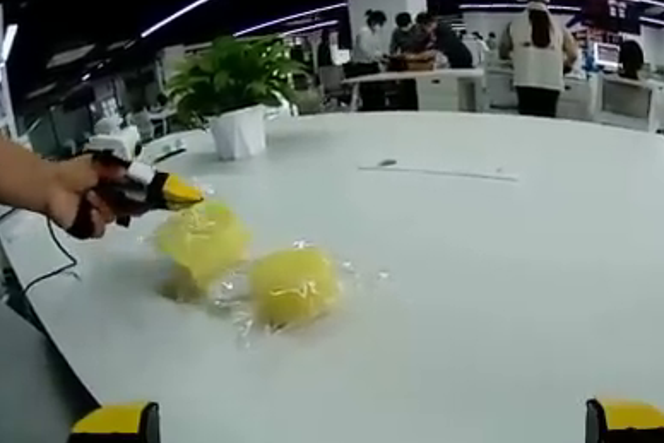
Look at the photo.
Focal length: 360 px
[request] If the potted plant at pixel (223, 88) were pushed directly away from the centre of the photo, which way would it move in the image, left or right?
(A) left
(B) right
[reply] A
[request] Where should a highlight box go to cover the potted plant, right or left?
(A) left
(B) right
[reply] A
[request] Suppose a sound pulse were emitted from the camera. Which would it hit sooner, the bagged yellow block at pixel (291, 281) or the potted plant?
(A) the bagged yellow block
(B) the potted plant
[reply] A
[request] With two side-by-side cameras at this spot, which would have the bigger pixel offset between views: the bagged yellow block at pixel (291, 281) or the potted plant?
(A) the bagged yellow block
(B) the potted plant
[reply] A
